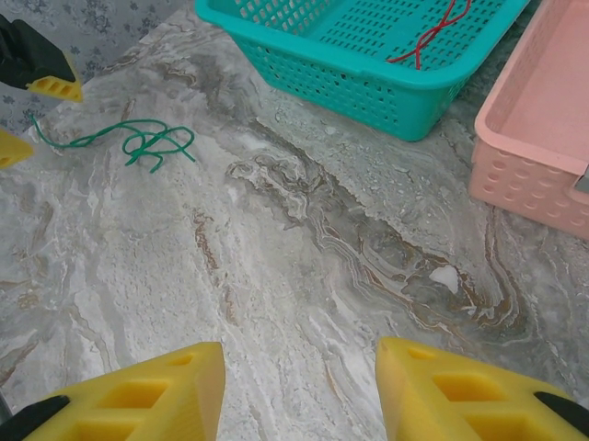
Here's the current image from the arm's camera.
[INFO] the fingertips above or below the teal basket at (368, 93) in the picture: below
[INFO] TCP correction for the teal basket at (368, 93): 58mm right; 42mm up
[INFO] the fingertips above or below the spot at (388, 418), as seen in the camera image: above
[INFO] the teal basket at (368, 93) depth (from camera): 285mm
